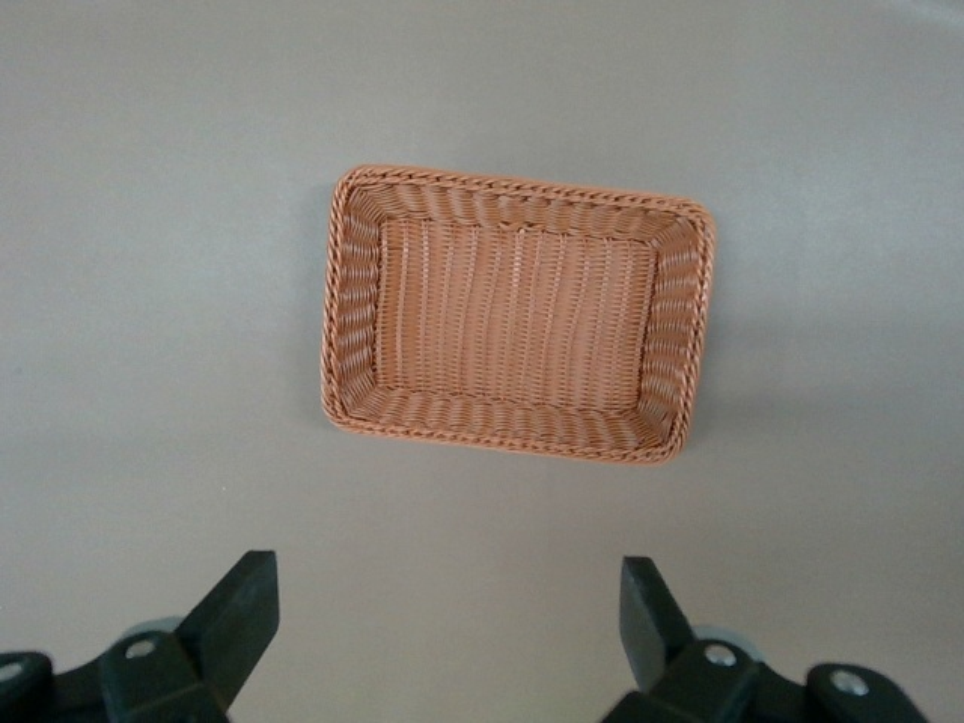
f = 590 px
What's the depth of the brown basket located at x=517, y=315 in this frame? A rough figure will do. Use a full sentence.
The z-distance from the camera to the brown basket located at x=517, y=315 is 59 cm.
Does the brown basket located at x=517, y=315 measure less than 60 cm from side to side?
yes
